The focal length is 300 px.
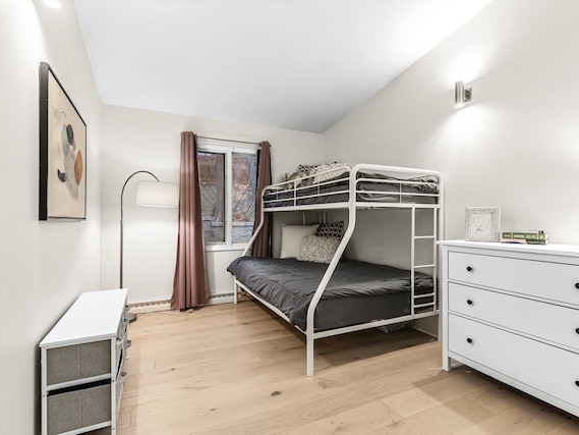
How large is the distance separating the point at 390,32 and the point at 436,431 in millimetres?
2738

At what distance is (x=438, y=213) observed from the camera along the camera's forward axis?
8.66ft

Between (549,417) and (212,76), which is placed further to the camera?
(212,76)

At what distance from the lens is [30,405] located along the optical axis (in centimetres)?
119

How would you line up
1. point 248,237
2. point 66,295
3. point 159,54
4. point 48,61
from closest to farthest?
point 48,61
point 66,295
point 159,54
point 248,237

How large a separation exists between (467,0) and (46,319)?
3318 mm

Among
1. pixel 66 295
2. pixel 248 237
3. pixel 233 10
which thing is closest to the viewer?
pixel 66 295

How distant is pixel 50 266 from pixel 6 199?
0.56m

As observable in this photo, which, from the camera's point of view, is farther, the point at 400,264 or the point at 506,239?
the point at 400,264

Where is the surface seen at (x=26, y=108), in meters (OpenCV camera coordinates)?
(-1.03, -0.43, 1.16)

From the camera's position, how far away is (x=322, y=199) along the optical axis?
8.41 feet

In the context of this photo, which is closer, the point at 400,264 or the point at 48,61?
the point at 48,61

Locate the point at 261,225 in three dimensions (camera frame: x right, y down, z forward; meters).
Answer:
(-0.36, 0.10, 3.77)

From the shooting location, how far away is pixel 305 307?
2.01 m

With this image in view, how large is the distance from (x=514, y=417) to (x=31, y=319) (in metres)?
2.37

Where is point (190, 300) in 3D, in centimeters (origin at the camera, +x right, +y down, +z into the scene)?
(-113, 95, 340)

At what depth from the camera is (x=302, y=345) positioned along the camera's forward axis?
2.48 metres

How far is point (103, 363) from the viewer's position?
1.34 meters

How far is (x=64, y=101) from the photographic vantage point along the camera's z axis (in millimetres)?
1556

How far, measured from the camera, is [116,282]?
317 centimetres

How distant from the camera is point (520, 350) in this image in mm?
1661

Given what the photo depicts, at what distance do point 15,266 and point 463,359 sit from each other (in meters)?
2.43

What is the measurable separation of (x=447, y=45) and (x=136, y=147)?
3.22 m
